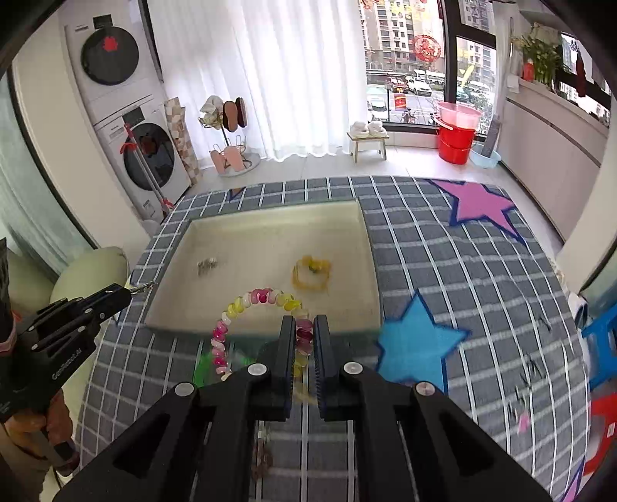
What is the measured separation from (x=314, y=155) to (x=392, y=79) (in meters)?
0.93

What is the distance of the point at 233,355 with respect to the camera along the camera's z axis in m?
0.24

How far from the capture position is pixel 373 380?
0.226 ft

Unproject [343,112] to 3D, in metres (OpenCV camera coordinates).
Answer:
(0.308, -1.112, 1.479)

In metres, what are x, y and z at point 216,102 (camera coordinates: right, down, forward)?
(-0.635, -1.193, 1.373)

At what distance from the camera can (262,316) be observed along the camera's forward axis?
0.27m

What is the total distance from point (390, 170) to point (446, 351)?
1.54 metres

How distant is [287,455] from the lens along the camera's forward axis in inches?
6.63

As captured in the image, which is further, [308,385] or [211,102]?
[211,102]

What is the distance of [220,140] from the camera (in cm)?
173.2

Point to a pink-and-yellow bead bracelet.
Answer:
[262, 297]

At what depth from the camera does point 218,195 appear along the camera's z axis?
47.8cm

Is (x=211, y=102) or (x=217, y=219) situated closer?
(x=217, y=219)

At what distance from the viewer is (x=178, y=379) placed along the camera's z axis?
231 millimetres

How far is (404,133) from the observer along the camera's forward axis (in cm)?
159.4

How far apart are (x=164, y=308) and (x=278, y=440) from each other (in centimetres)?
23.3

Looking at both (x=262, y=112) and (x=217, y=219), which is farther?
(x=262, y=112)

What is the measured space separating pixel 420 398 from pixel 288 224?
333 millimetres
